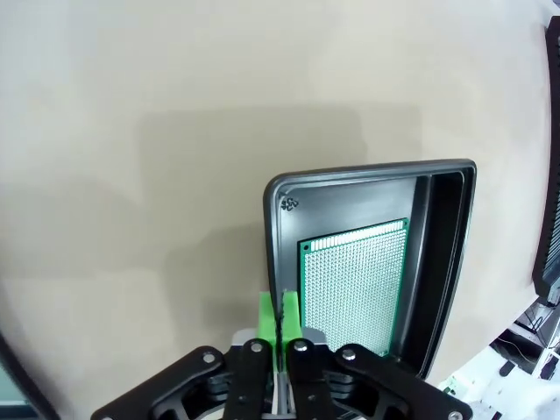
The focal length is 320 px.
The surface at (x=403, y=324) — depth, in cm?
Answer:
Around 20.3 cm
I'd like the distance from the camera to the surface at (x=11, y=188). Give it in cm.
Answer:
Around 12.9 cm
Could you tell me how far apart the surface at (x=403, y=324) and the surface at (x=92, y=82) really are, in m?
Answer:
Around 0.247 m
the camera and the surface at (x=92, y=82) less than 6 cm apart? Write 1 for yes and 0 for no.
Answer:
0
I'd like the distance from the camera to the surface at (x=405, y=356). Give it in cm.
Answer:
Around 21.0 cm
